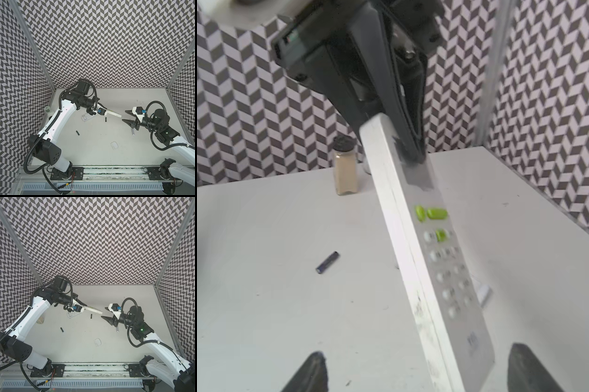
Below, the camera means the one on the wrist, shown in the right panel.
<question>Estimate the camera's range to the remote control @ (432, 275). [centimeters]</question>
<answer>15.1 centimeters</answer>
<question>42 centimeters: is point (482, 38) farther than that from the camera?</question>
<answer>yes</answer>
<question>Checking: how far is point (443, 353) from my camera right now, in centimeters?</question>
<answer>14.3 centimeters</answer>
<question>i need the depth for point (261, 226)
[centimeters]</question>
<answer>57.0 centimeters</answer>
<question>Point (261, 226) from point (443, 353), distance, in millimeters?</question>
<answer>499 millimeters</answer>
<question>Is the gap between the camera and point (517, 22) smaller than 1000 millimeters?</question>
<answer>yes</answer>
